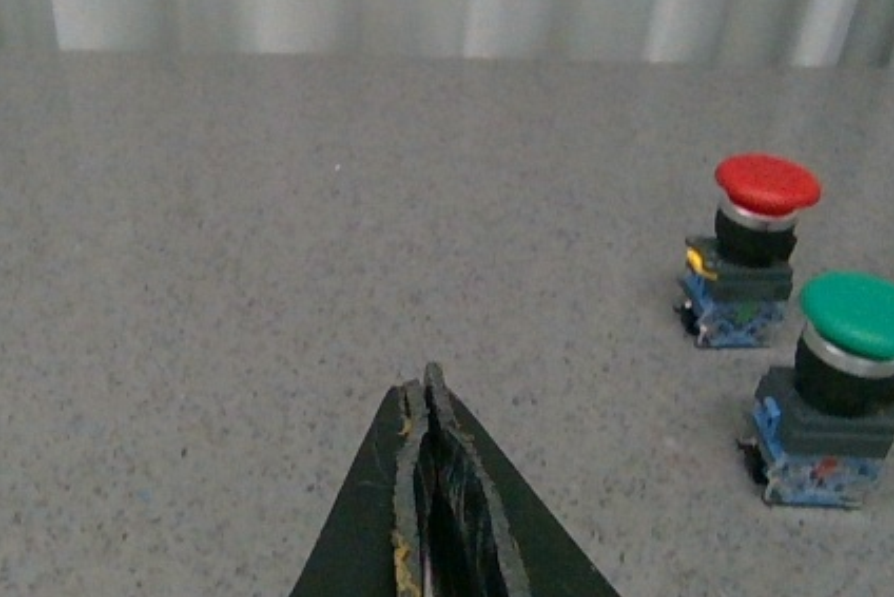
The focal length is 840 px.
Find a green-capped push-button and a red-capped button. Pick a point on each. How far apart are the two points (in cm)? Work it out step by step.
Green-capped push-button: at (869, 317), depth ≈ 24.8 cm
Red-capped button: at (772, 186), depth ≈ 32.1 cm
Offset in the image plane ≈ 4.3 cm
Depth offset = 32.1 - 24.8 = 7.3 cm
Straight-line distance = √(offset in the image plane² + depth offset²) = √(4.3² + 7.3²) = 8.5 cm
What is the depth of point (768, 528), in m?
0.274
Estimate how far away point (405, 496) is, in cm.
7.8
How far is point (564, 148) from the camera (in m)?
0.518
